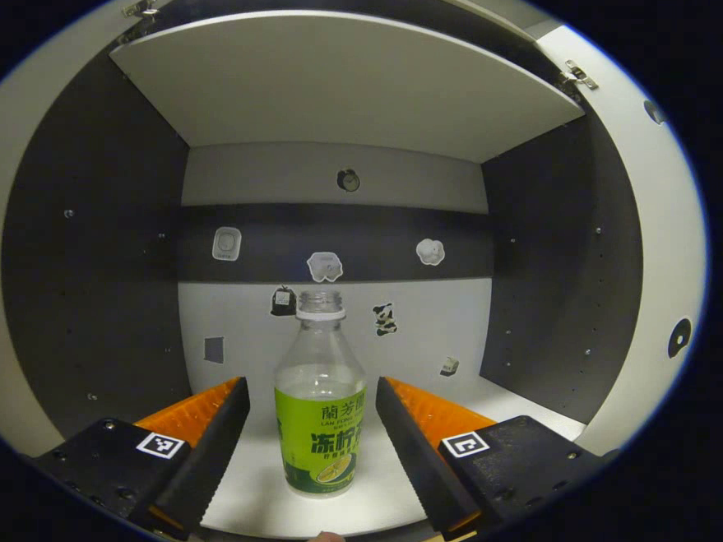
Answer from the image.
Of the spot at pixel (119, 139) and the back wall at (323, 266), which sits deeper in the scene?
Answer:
I'd go with the back wall at (323, 266).
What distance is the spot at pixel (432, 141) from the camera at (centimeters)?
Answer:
Somewhere near 33.4 cm.
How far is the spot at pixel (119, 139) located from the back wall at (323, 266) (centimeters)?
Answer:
I get 28.5 cm.
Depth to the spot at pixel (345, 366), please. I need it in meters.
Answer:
0.144 m or so.
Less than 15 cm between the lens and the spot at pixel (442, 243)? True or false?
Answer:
false
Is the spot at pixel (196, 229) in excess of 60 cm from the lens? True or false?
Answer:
false
